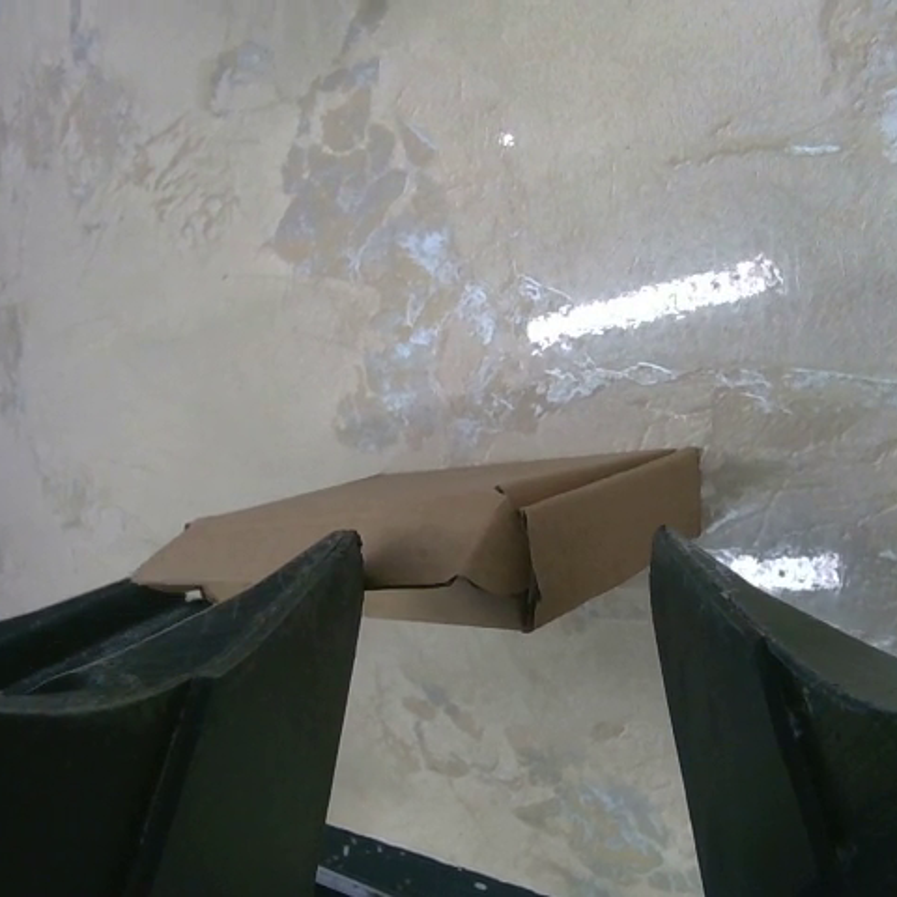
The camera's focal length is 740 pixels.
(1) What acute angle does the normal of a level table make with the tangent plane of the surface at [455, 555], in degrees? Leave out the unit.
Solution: 44
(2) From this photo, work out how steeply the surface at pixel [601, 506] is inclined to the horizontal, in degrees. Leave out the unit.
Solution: 88
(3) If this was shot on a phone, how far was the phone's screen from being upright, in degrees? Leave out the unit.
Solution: 46
